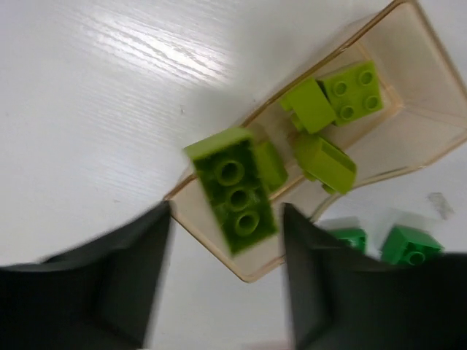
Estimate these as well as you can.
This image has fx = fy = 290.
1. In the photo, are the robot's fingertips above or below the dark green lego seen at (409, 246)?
Above.
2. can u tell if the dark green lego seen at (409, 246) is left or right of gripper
right
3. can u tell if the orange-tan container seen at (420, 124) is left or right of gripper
right
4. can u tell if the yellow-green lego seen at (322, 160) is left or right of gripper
right
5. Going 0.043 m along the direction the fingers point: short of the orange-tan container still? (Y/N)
Y.
